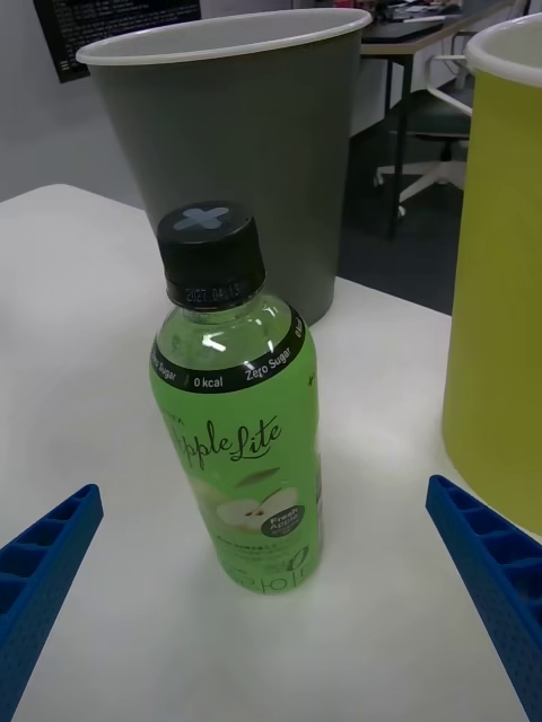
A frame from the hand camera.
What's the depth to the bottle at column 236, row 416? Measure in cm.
~14.4 centimeters

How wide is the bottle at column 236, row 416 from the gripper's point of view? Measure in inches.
~2.3 inches

